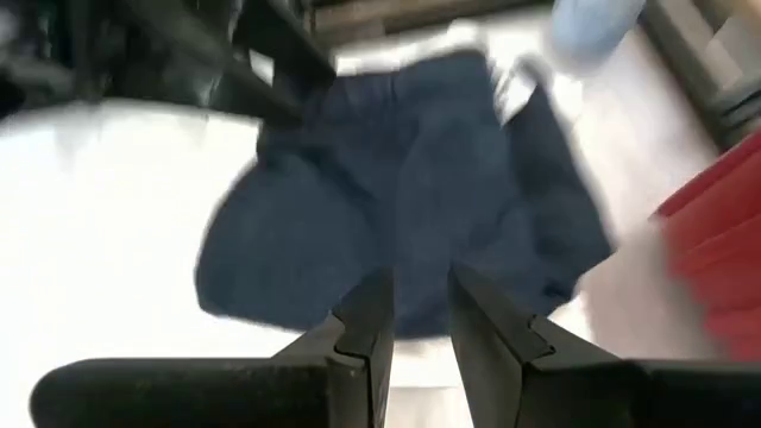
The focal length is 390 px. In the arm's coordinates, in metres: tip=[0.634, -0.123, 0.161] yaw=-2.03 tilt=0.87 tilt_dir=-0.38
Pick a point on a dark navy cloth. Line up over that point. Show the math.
Dark navy cloth: pixel (406, 186)
Where the gripper would land: (418, 361)
Error right in the picture ≈ -0.004 m
Error up in the picture ≈ 0.083 m
Picture right, in the arm's axes = (cos(yaw), sin(yaw)) = (cos(-2.03), sin(-2.03)) = (-0.443, -0.896)
Picture up, in the arm's axes = (-sin(yaw), cos(yaw)) = (0.896, -0.443)
Move = error right × picture right + error up × picture up = -0.004 × (-0.443, -0.896) + 0.083 × (0.896, -0.443) = (0.076, -0.033) m
Target = tip + move = (0.634, -0.123) + (0.076, -0.033) = (0.710, -0.156) m
Length of the move = √(0.076² + (-0.033)²) = 0.083 m
Lined up before the move (within 0.02 m)? 0.083 ≥ 0.02, so no
